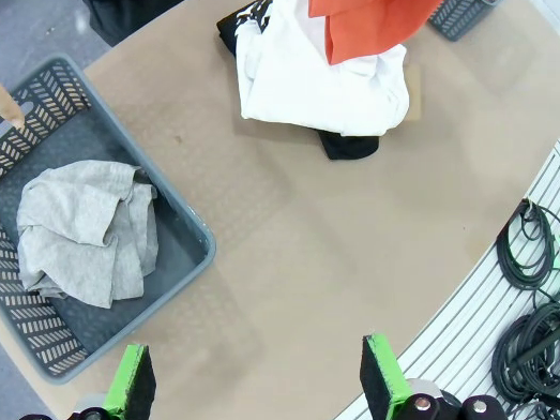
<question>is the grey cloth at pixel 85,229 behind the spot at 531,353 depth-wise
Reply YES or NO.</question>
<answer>NO.</answer>
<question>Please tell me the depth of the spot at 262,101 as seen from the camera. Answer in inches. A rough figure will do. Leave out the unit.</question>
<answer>17</answer>
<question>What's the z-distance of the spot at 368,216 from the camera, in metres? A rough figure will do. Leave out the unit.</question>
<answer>0.51</answer>
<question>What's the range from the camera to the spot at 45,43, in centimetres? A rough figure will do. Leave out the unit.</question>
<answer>142</answer>
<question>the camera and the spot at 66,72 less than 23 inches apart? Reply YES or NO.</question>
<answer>YES.</answer>
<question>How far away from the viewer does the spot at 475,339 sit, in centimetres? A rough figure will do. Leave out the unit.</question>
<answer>65</answer>
